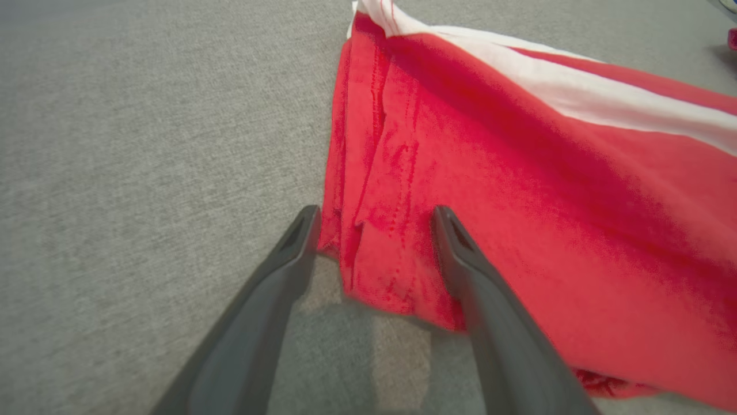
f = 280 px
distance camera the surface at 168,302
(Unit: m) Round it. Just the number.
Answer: 0.09
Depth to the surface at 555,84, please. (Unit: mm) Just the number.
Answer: 133
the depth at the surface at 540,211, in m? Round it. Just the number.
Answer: 0.12
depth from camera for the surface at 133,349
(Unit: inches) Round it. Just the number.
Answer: 3
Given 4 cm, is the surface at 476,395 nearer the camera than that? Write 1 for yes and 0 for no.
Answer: 0
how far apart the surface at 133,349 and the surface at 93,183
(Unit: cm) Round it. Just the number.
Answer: 7
